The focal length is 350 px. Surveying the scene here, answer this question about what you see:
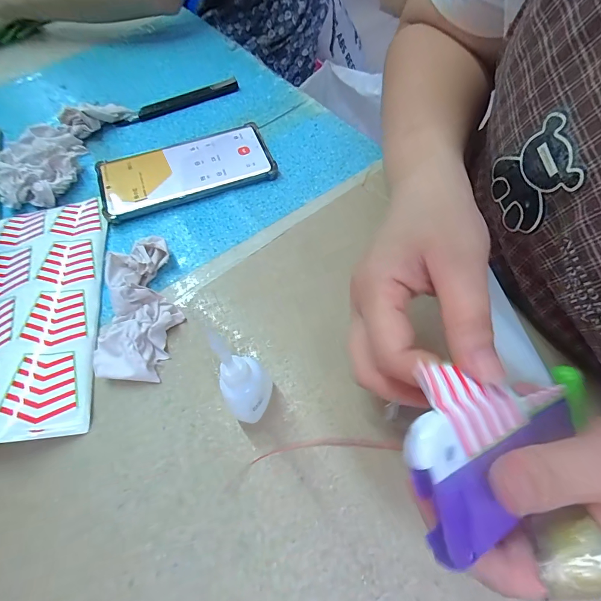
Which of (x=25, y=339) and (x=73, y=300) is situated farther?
(x=73, y=300)

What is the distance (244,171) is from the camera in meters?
0.345

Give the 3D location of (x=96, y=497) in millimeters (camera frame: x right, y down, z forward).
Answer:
(-127, 123, 218)

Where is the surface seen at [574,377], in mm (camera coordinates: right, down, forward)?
(139, 39, 177)

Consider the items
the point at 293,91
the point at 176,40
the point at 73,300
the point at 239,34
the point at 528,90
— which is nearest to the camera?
the point at 528,90

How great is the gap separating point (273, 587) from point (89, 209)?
0.333m

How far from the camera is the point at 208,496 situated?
21.6 cm

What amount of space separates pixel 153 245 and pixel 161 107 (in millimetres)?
219

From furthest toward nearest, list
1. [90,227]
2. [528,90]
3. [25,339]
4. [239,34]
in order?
[239,34] → [90,227] → [25,339] → [528,90]

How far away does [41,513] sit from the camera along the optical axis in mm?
213

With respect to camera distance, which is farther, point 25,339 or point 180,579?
point 25,339

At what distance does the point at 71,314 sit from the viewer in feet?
0.878

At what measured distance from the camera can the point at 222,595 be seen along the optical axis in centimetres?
19.0

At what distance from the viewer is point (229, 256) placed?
0.305m

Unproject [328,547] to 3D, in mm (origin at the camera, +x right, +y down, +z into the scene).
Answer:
(16, 141, 199)

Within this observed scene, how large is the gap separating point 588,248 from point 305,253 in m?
0.193

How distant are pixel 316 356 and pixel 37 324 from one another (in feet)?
0.681

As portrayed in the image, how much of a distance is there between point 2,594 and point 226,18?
0.846 metres

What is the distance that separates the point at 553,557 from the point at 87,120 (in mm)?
504

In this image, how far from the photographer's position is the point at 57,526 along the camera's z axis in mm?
209

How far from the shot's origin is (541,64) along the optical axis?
0.579 ft

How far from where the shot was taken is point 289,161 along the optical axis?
0.361 metres

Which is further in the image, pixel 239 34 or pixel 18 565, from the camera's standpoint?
pixel 239 34
